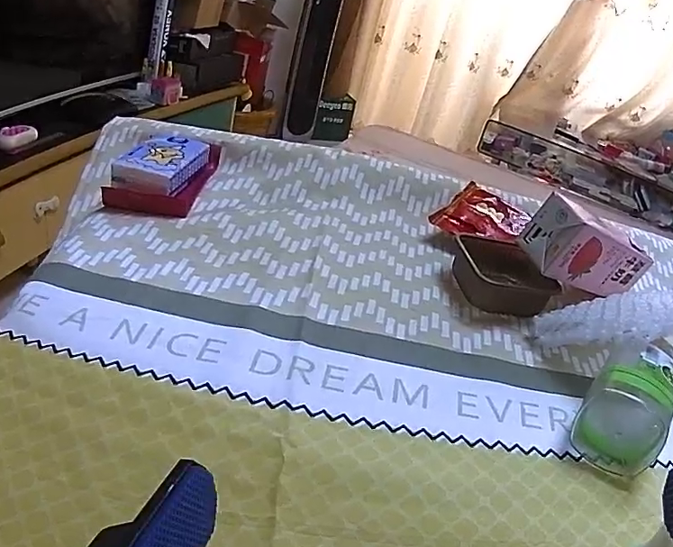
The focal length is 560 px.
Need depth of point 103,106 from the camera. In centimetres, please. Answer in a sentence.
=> Point 103,106 sits about 160.0 cm away.
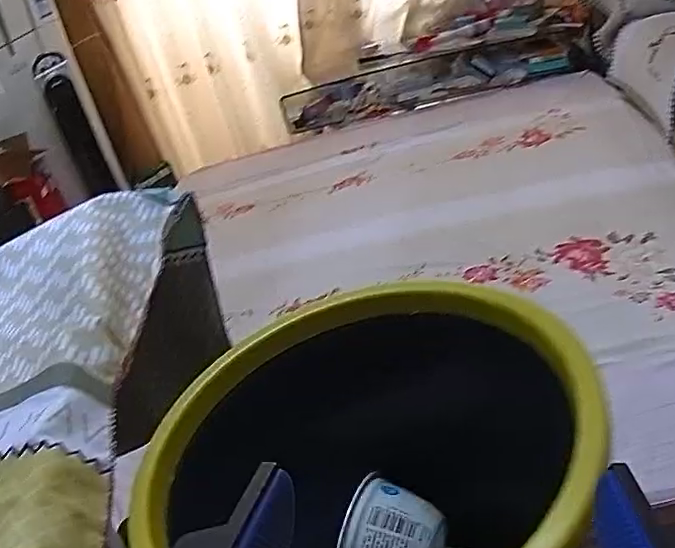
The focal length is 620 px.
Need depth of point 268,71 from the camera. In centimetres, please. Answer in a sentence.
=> Point 268,71 sits about 279.2 cm away.
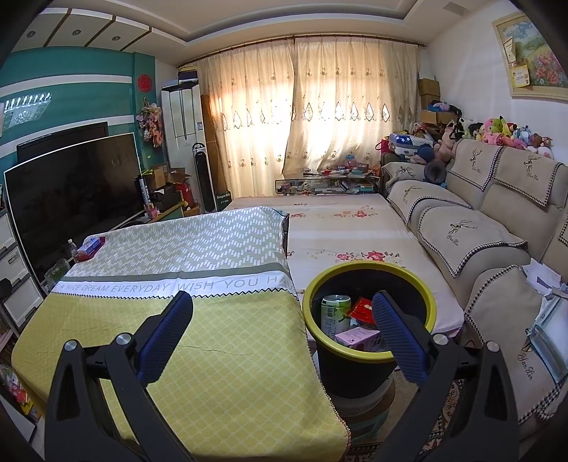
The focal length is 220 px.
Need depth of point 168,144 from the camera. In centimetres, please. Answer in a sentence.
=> Point 168,144 sits about 227.2 cm away.
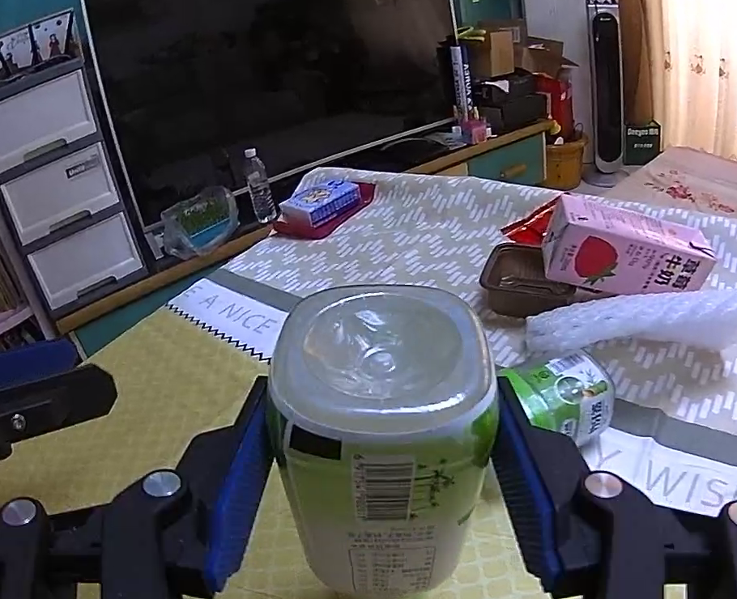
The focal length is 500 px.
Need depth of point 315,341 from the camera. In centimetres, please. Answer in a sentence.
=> Point 315,341 sits about 11.0 cm away.
